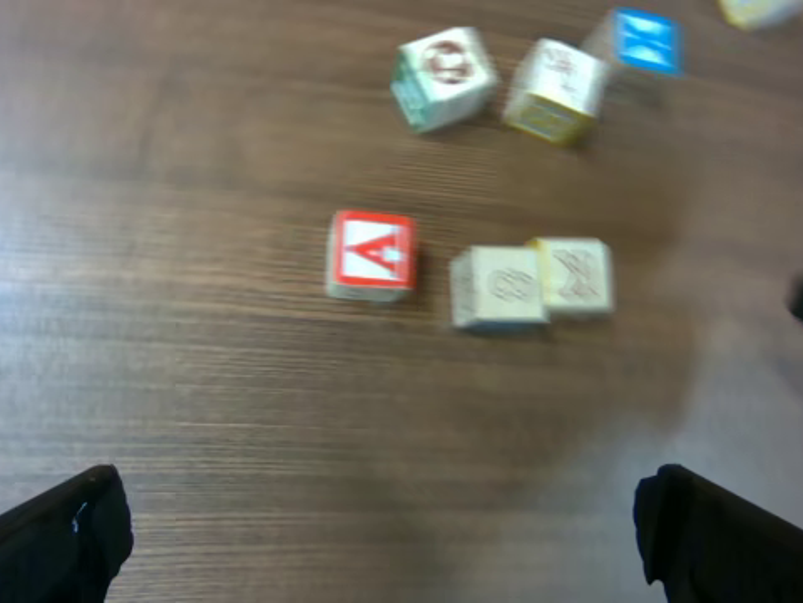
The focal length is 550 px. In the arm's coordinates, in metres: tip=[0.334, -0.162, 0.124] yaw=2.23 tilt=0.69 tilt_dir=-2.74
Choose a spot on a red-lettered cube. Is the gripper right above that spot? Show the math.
Red-lettered cube: pixel (368, 253)
Where the gripper would land: (322, 449)
Offset right in the image ≈ 0.013 m
Offset up in the image ≈ 0.074 m
Image right, in the arm's axes = (cos(yaw), sin(yaw)) = (cos(2.23), sin(2.23)) = (-0.612, 0.790)
Image up, in the arm's axes = (-sin(yaw), cos(yaw)) = (-0.790, -0.612)
Move = offset right · image right + offset up · image up = 0.013 · (-0.612, 0.790) + 0.074 · (-0.790, -0.612) = (-0.066, -0.035) m
Target = tip + move = (0.334, -0.162) + (-0.066, -0.035) = (0.268, -0.197) m
Distance to move = √((-0.066)² + (-0.035)²) = 0.075 m
Lined up (within 0.02 m)? 0.075 ≥ 0.02, so no
